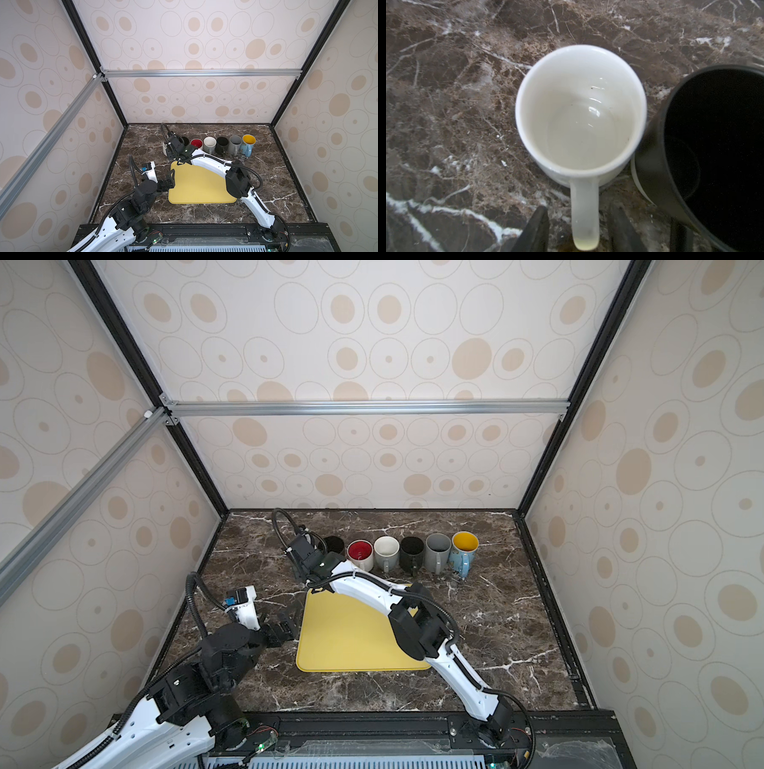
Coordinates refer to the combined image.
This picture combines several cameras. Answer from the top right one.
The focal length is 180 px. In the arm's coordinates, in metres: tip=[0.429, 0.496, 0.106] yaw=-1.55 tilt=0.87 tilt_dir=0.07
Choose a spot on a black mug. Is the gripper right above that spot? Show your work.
Black mug: at (742, 163)
Going straight down, the gripper lands at: (577, 211)
Error right in the picture ≈ 0.123 m
Error up in the picture ≈ 0.026 m
Picture right, in the arm's axes = (cos(yaw), sin(yaw)) = (cos(-1.55), sin(-1.55)) = (0.021, -1.000)
Picture up, in the arm's axes = (-sin(yaw), cos(yaw)) = (1.000, 0.021)
Move = error right · picture right + error up · picture up = 0.123 · (0.021, -1.000) + 0.026 · (1.000, 0.021) = (0.029, -0.122) m
New position = tip + move = (0.429, 0.496) + (0.029, -0.122) = (0.458, 0.374) m
Length of the move = √(0.029² + (-0.122)²) = 0.125 m
Lined up (within 0.02 m)? 0.125 ≥ 0.02, so no
